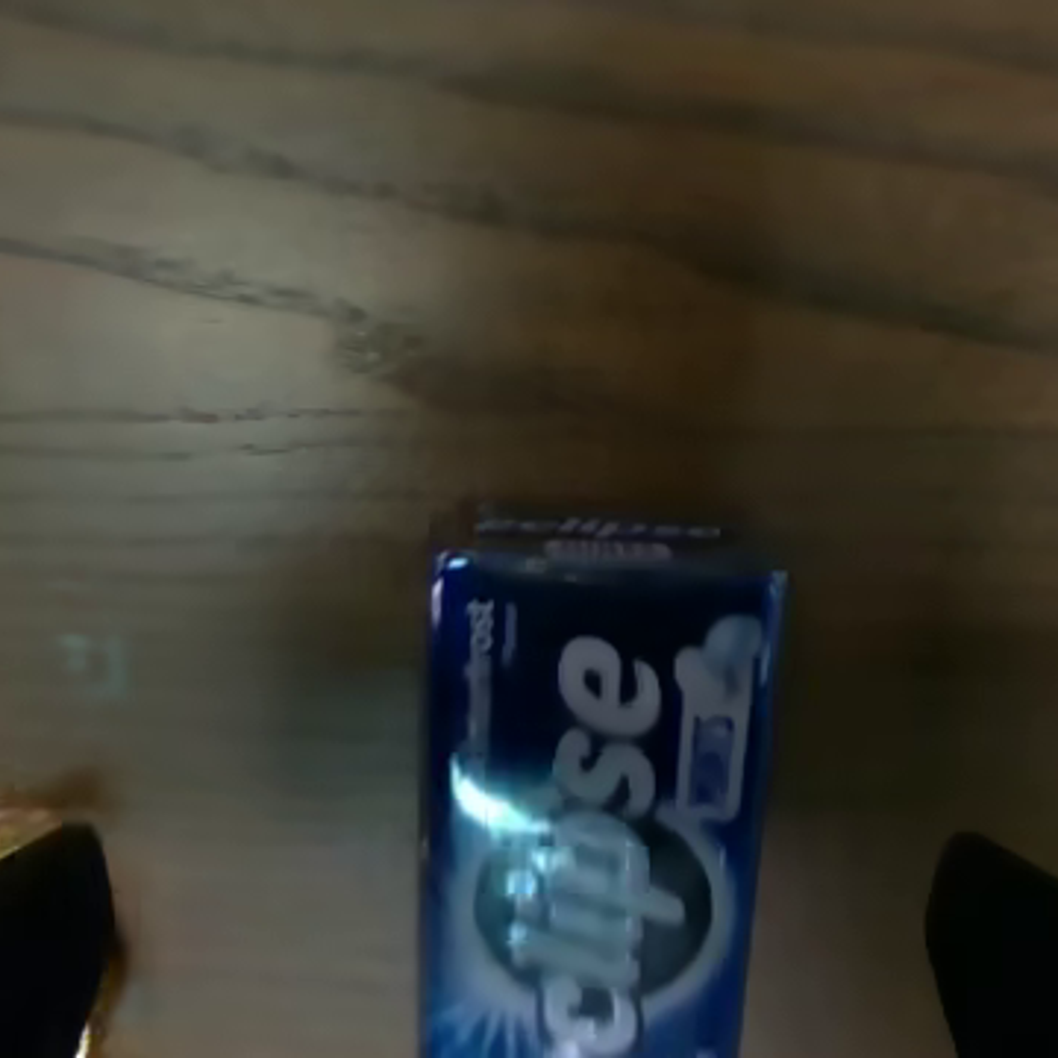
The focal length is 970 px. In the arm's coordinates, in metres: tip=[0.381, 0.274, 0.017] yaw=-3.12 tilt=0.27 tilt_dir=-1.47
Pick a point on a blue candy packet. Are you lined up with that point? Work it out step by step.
Blue candy packet: pixel (595, 780)
Spot straight below the gripper: (529, 819)
Error right in the picture ≈ 0.007 m
Error up in the picture ≈ 0.004 m
Picture right, in the arm's axes = (cos(yaw), sin(yaw)) = (cos(-3.12), sin(-3.12)) = (-1.000, -0.022)
Picture up, in the arm's axes = (-sin(yaw), cos(yaw)) = (0.022, -1.000)
Move = error right * picture right + error up * picture up = 0.007 * (-1.000, -0.022) + 0.004 * (0.022, -1.000) = (-0.007, -0.004) m
Target = tip + move = (0.381, 0.274) + (-0.007, -0.004) = (0.374, 0.270) m
Distance to move = sqrt((-0.007)^2 + (-0.004)^2) = 0.008 m
Lined up (within 0.02 m)? 0.008 < 0.02, so yes
